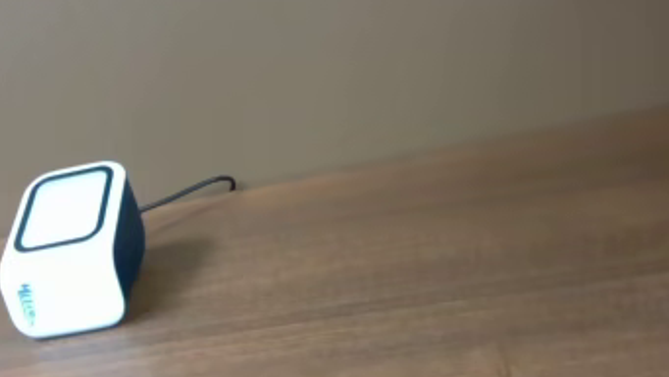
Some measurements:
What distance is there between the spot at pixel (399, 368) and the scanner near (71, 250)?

246 millimeters

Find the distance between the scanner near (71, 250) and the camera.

444 millimeters

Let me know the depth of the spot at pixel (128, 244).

486 millimeters

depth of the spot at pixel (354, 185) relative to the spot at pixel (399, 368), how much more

227 millimeters

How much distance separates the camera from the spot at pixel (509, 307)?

395 millimeters

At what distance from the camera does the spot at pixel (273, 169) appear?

628 millimeters

